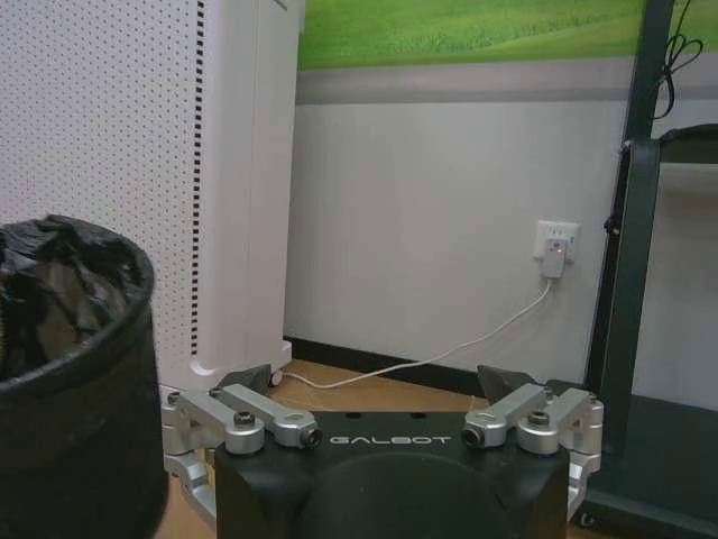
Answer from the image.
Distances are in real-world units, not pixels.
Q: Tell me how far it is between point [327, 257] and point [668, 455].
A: around 806 mm
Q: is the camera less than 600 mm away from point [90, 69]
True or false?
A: false
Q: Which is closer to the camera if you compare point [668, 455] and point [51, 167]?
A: point [668, 455]
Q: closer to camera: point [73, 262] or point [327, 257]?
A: point [73, 262]
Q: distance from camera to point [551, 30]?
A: around 912 mm
